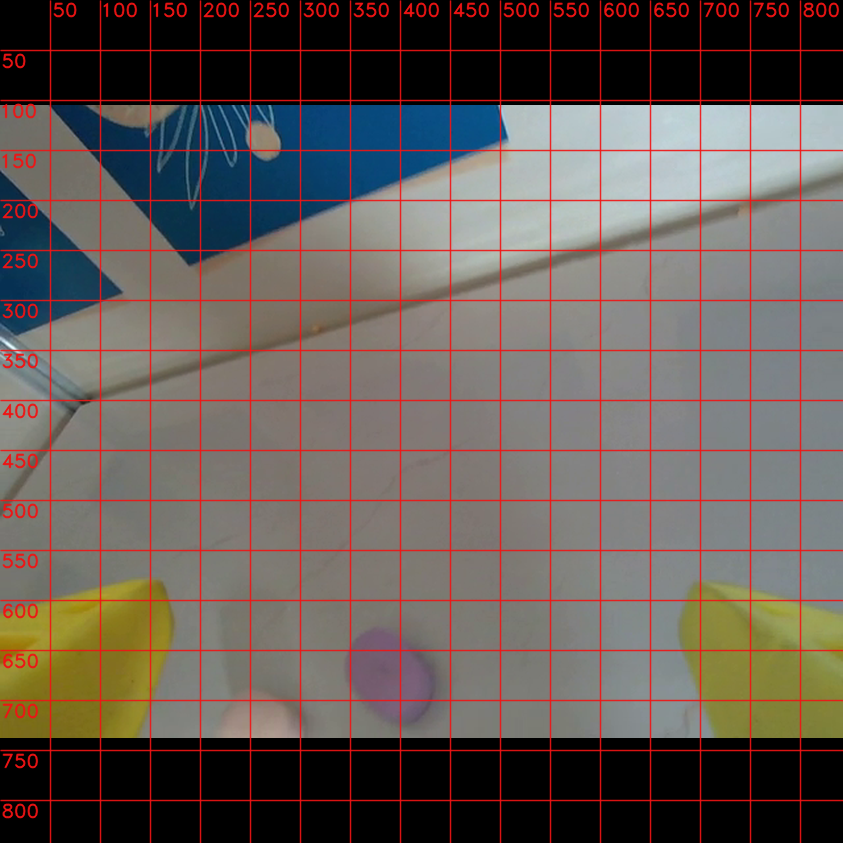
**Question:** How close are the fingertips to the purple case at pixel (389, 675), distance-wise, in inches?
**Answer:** 9.9 inches

